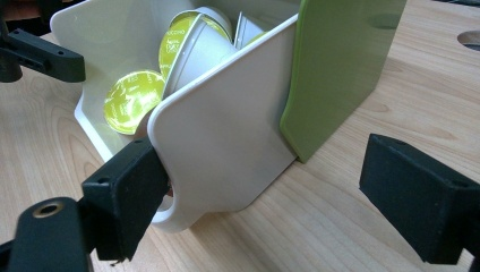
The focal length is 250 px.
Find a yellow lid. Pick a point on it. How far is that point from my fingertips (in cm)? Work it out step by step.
Where the fingertips would meet: pixel (259, 150), depth: about 11.2 cm
Yellow lid: pixel (135, 93), depth: about 17.9 cm
Ahead = object depth - fingertip depth = 17.9 - 11.2 = 6.7 cm
Right of the fingertips: about -8.5 cm
Down from the fingertips: about -3.7 cm
Total distance = sqrt(ahead^2 + right^2 + down^2) = sqrt(6.7^2 + (-8.5)^2 + (-3.7)^2) = 11.4 cm
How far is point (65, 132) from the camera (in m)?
0.251
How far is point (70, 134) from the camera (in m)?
0.248
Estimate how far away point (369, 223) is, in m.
0.154
